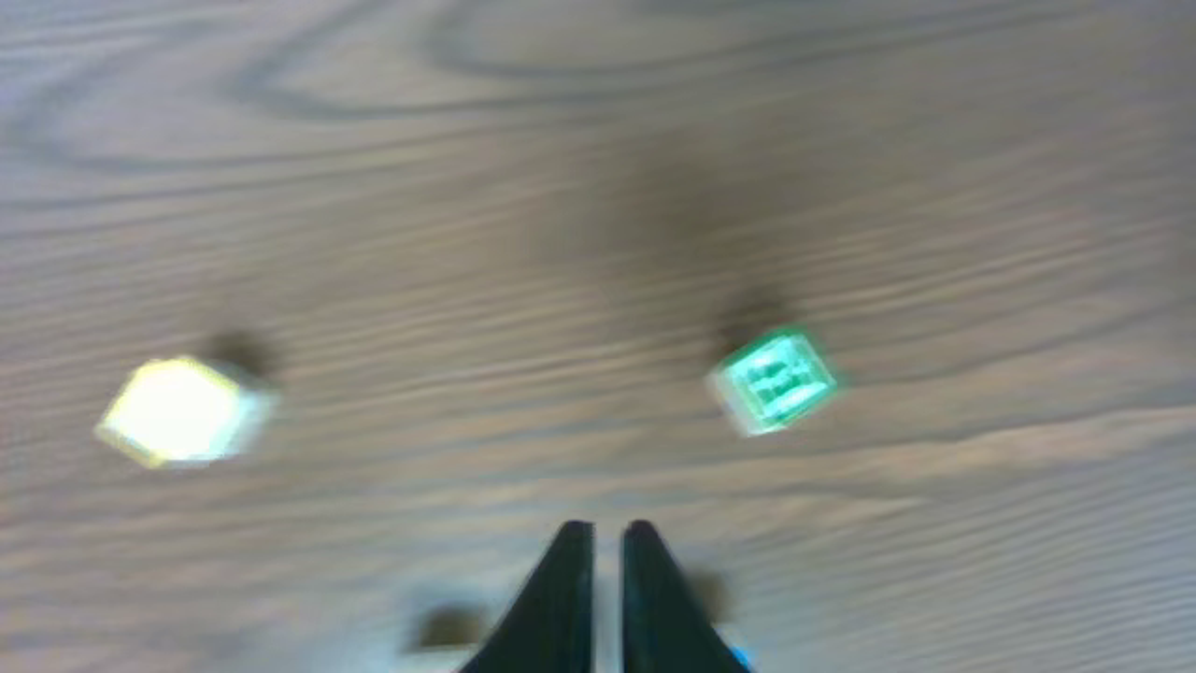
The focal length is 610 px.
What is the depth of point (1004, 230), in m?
0.25
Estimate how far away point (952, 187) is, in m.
0.26
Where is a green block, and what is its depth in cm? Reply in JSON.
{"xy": [774, 384], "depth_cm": 21.8}
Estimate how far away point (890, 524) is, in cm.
23.5
